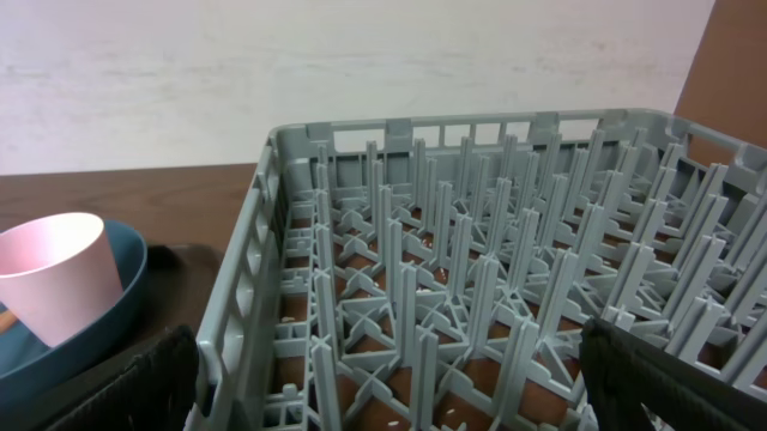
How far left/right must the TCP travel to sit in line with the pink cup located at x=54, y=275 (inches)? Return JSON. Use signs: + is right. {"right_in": -8.3}
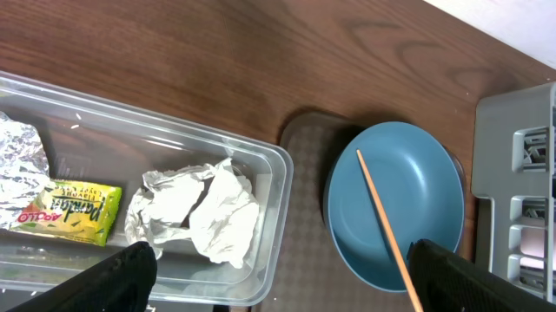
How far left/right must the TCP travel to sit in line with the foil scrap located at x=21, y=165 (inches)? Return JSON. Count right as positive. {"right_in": -9.0}
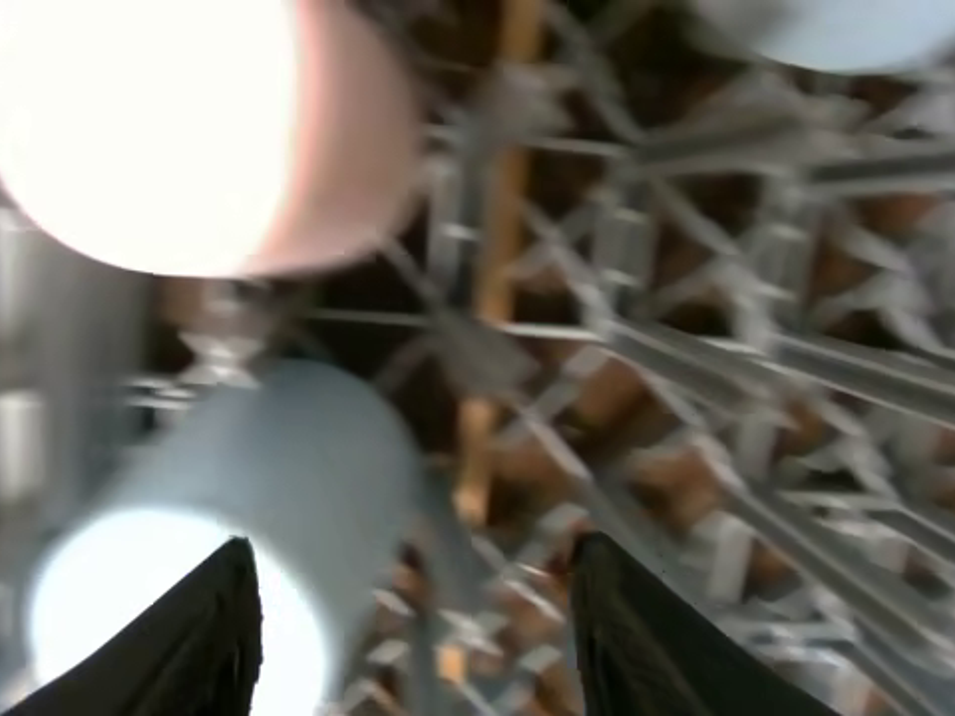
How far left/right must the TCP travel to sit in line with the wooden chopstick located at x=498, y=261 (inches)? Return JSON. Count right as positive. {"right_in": 1.1}
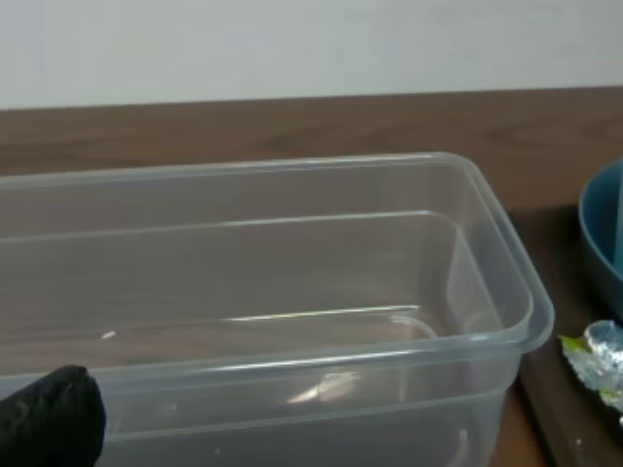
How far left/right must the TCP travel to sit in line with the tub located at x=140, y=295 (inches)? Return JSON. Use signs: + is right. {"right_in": -4.8}
